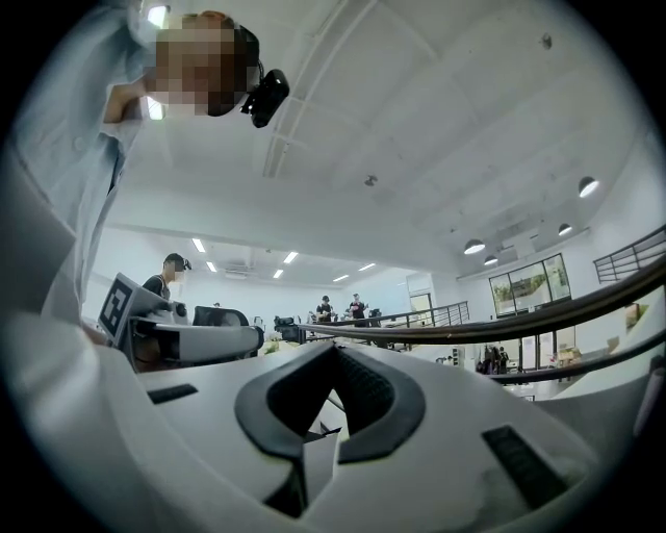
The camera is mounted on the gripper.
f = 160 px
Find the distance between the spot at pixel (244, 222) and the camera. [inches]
Somewhere near 85.0 inches.

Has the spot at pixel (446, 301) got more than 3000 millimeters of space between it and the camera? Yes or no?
yes

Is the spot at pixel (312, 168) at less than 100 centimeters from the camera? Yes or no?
no

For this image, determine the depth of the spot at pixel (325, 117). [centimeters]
Maybe 171.4 centimeters.

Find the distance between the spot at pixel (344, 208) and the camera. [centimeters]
313.0 centimeters or so.

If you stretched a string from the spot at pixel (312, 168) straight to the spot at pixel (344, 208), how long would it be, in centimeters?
Estimated: 101.9 centimeters.

